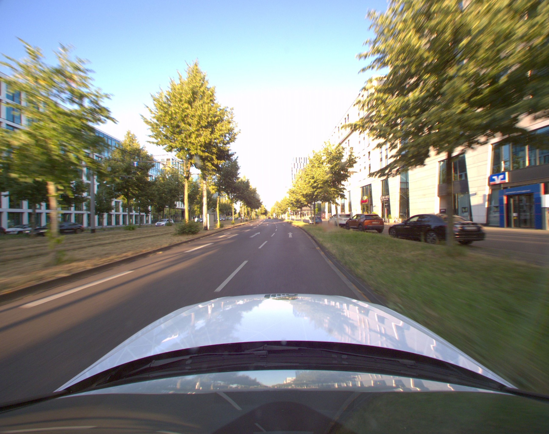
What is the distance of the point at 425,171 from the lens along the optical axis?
80.1 ft

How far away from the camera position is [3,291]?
12.8ft

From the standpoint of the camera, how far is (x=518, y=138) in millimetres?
4760

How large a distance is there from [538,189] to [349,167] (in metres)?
12.6

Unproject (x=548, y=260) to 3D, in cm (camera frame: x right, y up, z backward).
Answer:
(773, -125, -588)

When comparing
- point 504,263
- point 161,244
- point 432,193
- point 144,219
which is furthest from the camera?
point 144,219

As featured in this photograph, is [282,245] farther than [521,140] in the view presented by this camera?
Yes

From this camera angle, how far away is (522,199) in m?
16.5

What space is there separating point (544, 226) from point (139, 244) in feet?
80.3

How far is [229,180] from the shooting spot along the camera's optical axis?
23295 mm

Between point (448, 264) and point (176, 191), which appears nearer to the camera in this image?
point (448, 264)

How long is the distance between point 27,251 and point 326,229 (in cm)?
1895

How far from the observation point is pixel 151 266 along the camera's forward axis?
651cm

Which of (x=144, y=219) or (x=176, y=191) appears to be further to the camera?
(x=144, y=219)

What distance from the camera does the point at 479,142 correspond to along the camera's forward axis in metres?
5.42

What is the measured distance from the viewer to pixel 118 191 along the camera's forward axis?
80.7 ft

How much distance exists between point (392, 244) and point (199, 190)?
144ft

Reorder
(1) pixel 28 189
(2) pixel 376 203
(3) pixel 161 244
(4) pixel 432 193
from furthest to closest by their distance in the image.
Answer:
1. (2) pixel 376 203
2. (4) pixel 432 193
3. (1) pixel 28 189
4. (3) pixel 161 244

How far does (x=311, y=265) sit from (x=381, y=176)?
3920 mm

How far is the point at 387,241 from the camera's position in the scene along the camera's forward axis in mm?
9497

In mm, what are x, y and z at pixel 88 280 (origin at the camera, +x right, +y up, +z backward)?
(-4712, -1568, -5089)

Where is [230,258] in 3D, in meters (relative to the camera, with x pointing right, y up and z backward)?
(-1.79, -1.57, -7.67)

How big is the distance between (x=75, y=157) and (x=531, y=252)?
15.3 m
